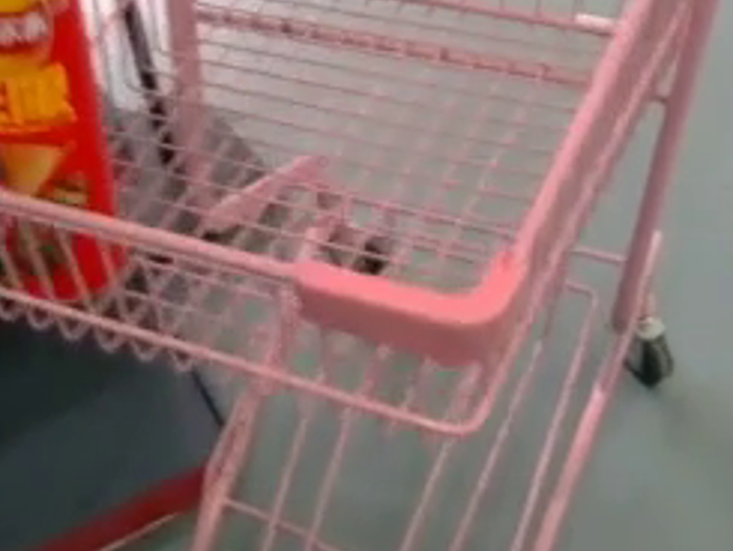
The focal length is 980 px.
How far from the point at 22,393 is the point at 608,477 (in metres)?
0.649

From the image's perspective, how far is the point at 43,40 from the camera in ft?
1.344

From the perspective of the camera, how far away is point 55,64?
0.420 metres

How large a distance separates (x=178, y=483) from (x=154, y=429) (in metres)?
0.059

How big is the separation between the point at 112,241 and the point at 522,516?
2.483 feet

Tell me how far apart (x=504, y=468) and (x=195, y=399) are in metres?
0.341

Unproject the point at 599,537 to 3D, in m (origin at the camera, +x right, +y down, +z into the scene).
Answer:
(0.246, 0.278, 1.103)

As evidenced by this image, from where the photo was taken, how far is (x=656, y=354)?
3.846 ft

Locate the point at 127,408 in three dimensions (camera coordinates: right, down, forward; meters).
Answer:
(-0.253, 0.139, 1.031)

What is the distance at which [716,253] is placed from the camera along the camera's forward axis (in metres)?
1.301

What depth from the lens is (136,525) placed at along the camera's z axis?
1015mm

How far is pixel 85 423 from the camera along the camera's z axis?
102.5 cm

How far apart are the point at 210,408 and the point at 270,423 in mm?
84

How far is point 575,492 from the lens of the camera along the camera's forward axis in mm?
1130

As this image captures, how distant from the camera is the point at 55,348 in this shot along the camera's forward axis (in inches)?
42.30

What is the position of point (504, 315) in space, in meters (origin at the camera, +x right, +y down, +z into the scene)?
(0.045, 0.013, 0.334)

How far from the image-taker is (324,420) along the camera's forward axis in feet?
3.606

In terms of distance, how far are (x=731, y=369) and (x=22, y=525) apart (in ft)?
2.670

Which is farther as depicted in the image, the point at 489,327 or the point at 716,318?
the point at 716,318
